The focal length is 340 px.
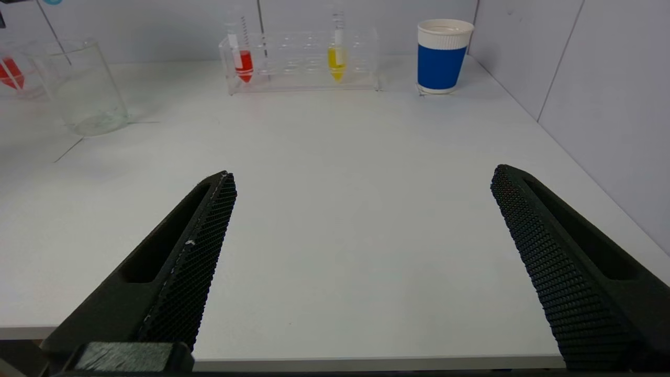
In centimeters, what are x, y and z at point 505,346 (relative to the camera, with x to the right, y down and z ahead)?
(10.4, 9.5, 21.0)

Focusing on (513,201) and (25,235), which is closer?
(513,201)

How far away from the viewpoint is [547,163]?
367mm

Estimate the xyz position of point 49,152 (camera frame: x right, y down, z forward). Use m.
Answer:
(-0.352, -0.050, 0.413)

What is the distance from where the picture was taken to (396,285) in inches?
9.81

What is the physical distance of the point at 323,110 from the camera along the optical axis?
480 millimetres

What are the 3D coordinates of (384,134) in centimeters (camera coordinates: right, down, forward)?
(5.9, -7.2, 42.3)

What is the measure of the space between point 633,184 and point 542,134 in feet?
0.446

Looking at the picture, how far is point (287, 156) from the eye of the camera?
38.9 cm

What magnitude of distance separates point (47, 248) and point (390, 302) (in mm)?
289

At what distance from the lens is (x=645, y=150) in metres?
0.285

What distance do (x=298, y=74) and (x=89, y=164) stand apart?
31.4 centimetres

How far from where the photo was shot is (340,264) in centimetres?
26.7

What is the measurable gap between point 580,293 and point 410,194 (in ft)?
0.838

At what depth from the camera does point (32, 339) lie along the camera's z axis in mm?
235

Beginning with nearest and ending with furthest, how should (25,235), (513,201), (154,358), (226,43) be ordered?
1. (154,358)
2. (513,201)
3. (25,235)
4. (226,43)

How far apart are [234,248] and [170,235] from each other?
0.641 feet

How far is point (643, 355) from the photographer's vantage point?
63mm

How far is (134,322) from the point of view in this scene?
0.218 feet

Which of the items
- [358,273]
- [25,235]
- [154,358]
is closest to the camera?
[154,358]

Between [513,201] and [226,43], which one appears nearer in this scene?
[513,201]

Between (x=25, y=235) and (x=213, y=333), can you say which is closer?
(x=213, y=333)

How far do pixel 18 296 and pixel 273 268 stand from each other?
18.8 cm
